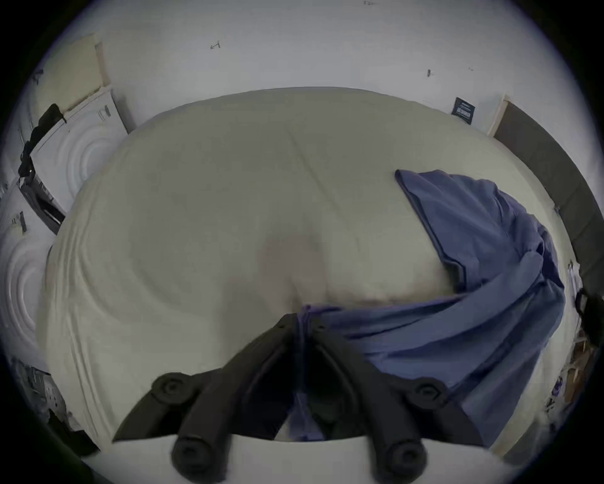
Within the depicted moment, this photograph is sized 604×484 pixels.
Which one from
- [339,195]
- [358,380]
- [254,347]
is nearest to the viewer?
[358,380]

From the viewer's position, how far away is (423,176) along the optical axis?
0.194m

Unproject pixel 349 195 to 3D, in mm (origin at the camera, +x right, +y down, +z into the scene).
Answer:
(47, -48, 172)

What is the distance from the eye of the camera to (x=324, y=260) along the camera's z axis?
13.5 cm

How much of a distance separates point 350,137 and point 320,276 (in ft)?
0.765

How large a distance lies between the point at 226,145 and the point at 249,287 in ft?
0.774

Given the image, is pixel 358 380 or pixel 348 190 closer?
pixel 358 380

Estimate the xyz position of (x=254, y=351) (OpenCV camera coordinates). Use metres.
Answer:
(-0.021, 0.048, 0.068)

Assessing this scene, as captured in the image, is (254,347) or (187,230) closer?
(254,347)

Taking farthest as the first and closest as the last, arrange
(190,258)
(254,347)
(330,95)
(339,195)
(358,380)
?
(330,95) → (339,195) → (190,258) → (254,347) → (358,380)

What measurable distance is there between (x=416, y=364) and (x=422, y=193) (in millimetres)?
177

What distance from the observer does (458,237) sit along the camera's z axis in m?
0.146

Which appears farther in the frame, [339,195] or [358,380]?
[339,195]

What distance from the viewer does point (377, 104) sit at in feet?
1.311

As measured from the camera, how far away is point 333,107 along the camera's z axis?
0.345 m

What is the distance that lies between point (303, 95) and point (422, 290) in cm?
59.8

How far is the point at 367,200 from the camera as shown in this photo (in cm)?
16.8

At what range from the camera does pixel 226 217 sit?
0.159m

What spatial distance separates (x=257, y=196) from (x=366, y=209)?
0.109 metres

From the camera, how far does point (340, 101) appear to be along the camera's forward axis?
0.390 m

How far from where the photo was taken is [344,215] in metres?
0.158

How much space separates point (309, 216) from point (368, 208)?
0.058 meters

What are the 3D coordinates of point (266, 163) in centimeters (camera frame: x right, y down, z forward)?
(-4.5, -9.8, 20.4)
